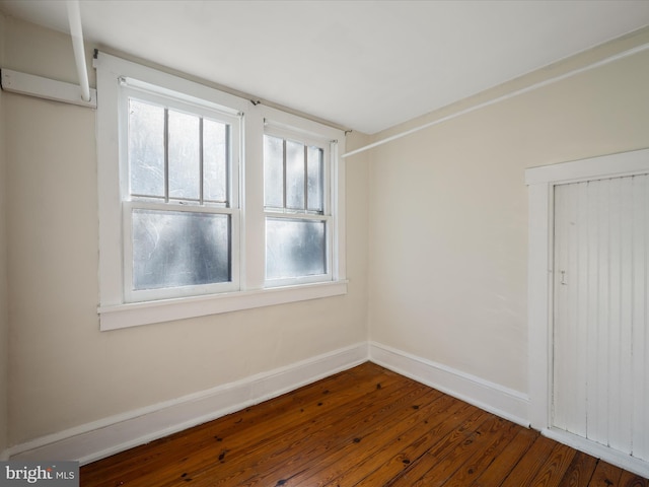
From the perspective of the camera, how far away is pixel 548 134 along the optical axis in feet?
6.89

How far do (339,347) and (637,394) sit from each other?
221cm

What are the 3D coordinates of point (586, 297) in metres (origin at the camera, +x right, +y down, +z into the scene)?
(1.75, 0.36, 1.98)

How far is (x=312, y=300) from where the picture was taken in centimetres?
293

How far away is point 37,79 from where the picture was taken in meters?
1.68

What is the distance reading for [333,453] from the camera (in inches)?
75.7

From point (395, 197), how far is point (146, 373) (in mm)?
2654

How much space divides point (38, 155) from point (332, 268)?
7.89ft

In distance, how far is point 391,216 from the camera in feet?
10.5

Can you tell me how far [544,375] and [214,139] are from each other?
3051mm

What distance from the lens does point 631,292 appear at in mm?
1809

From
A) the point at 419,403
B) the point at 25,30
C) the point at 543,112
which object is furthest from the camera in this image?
the point at 419,403

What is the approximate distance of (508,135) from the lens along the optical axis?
2297 millimetres

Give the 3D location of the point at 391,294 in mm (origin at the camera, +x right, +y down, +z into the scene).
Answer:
(726, 552, 3197)

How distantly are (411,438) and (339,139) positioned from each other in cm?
271

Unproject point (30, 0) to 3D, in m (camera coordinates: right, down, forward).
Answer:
(-1.50, -1.24, 1.52)

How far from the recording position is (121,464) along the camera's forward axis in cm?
180

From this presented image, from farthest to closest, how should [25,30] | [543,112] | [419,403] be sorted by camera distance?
1. [419,403]
2. [543,112]
3. [25,30]

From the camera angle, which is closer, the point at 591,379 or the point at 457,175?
the point at 591,379

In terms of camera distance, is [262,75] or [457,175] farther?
[457,175]

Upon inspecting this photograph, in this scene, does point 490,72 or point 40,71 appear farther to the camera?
point 490,72

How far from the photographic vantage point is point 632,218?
180cm

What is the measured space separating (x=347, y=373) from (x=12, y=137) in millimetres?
3107
